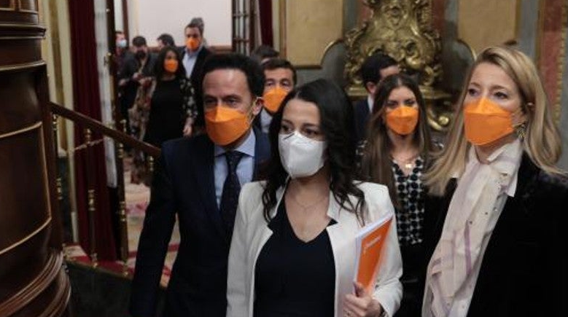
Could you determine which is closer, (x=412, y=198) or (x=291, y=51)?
(x=412, y=198)

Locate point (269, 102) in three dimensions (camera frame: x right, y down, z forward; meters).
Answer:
(-0.09, -0.35, 3.75)

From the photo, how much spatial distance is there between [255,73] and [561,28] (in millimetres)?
3322

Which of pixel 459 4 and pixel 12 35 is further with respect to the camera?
pixel 459 4

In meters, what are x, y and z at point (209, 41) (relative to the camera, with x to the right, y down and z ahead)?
(-1.43, -2.27, 11.90)

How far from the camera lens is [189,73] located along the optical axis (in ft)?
20.9

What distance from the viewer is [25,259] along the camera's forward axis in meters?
1.96

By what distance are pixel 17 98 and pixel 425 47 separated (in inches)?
163

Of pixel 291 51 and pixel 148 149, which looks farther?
pixel 291 51

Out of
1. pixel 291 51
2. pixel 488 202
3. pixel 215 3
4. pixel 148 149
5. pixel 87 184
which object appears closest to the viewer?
pixel 488 202

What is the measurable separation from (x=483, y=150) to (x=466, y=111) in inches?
5.5

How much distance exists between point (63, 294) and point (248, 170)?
0.78 meters

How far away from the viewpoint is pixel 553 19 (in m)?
4.54

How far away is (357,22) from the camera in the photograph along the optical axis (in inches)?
262

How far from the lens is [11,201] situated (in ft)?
6.15

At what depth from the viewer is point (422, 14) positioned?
18.1 feet

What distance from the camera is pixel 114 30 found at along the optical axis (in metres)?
5.19

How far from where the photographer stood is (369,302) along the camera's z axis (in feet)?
5.18

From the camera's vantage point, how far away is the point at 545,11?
459cm

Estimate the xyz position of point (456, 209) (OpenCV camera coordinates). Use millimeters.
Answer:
(533, 158, 1846)

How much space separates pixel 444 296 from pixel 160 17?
10484mm

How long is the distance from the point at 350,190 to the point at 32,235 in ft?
3.30

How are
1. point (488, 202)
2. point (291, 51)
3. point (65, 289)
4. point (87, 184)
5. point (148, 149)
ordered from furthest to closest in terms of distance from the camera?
1. point (291, 51)
2. point (87, 184)
3. point (148, 149)
4. point (65, 289)
5. point (488, 202)
